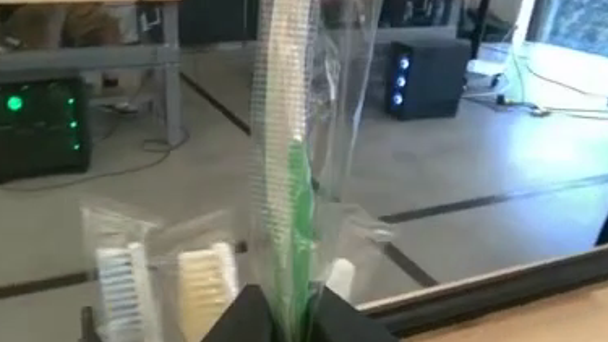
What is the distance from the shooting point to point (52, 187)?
2472mm

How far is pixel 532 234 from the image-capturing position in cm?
234.9

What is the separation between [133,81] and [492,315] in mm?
3210

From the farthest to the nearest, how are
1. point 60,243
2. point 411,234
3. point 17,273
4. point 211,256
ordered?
point 411,234
point 60,243
point 17,273
point 211,256

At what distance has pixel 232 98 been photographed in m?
4.02

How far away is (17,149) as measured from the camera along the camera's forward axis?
246.2 centimetres

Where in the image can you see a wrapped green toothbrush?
[294,195]

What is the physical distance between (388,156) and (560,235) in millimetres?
1019

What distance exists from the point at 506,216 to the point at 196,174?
59.18 inches

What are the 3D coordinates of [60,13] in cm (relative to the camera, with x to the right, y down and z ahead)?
(-127.7, -82.9, 268.3)

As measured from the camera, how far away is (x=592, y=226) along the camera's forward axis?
245.1cm

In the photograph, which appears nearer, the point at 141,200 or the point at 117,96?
the point at 141,200

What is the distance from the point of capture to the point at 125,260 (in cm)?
15.3

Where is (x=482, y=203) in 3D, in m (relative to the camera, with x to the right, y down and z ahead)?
(0.833, 0.159, 2.593)

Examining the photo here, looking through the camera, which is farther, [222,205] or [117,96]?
[117,96]

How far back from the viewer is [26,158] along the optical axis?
249.9cm

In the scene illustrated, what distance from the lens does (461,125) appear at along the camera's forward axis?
367.3cm

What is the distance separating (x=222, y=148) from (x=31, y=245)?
1.31 metres
